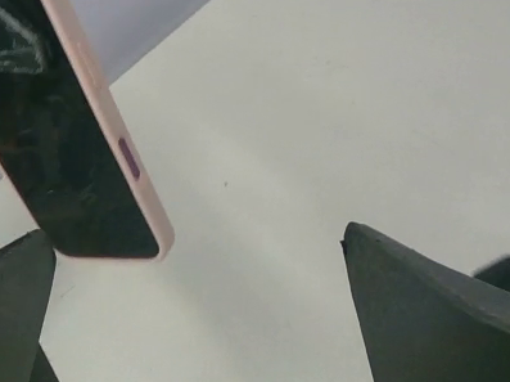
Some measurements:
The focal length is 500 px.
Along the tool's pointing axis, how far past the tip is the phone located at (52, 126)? 6.2 centimeters
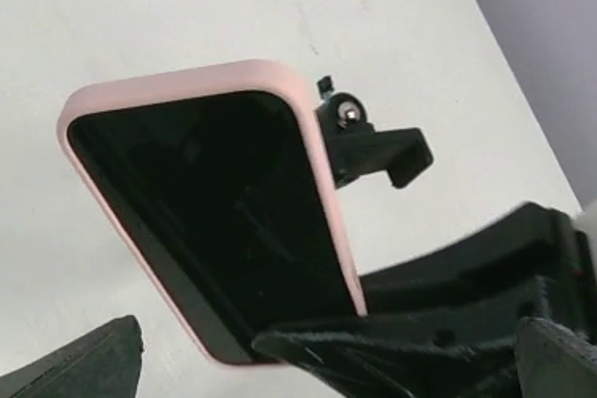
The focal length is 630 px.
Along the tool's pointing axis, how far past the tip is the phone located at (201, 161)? 6.1 centimeters
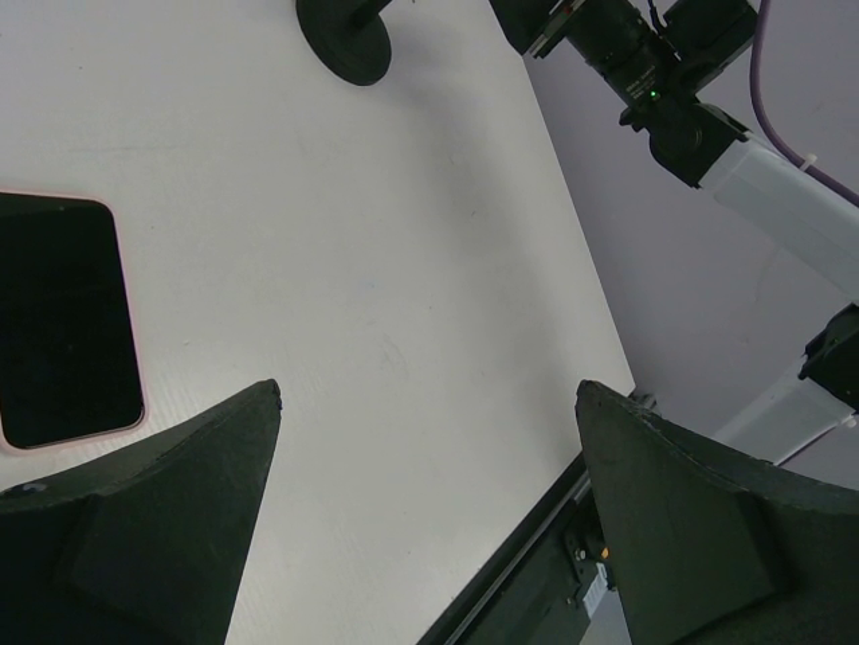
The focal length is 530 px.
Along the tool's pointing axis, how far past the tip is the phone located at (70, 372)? 9.0 centimeters
